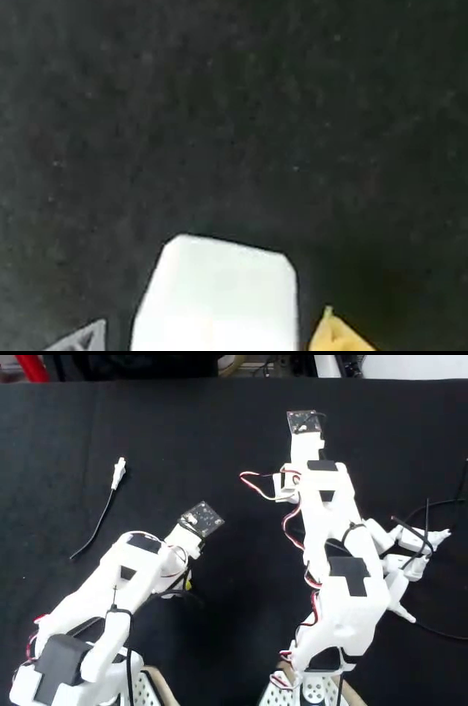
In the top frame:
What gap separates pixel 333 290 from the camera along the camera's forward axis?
123mm

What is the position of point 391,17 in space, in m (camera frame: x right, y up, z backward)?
(0.024, 0.024, -0.113)

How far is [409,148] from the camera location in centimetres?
11.7

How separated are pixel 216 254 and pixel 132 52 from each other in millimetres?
36

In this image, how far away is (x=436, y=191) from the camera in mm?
119

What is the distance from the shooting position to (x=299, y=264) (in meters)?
0.121

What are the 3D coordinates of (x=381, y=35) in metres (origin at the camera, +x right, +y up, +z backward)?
(0.022, 0.021, -0.113)

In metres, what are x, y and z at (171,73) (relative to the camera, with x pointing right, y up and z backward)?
(-0.010, 0.016, -0.113)

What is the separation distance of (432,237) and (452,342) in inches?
0.79

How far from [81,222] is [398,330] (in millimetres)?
59

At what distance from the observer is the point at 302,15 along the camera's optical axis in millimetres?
112

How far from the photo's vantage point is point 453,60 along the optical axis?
0.114 metres

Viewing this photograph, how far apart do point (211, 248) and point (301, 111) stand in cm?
2.7

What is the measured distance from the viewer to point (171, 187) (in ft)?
0.386

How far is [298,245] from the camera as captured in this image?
12.1cm

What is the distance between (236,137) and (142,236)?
0.024 m

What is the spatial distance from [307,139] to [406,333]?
3.9 centimetres

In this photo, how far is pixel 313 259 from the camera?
12.1 cm
